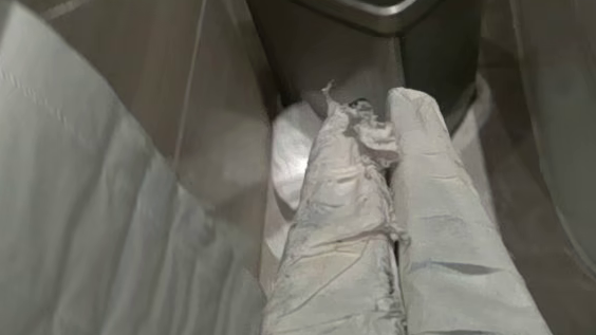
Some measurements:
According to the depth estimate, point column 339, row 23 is 24.2 inches from the camera.
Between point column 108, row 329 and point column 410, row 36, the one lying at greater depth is point column 410, row 36.
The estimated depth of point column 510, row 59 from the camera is 34.9 inches.
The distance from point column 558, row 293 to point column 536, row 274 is 1.2 inches.
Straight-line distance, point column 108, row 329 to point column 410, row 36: 17.1 inches.
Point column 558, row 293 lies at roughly 28.2 inches from the camera.
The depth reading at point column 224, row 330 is 13.9 inches.
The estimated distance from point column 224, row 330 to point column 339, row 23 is 13.6 inches.
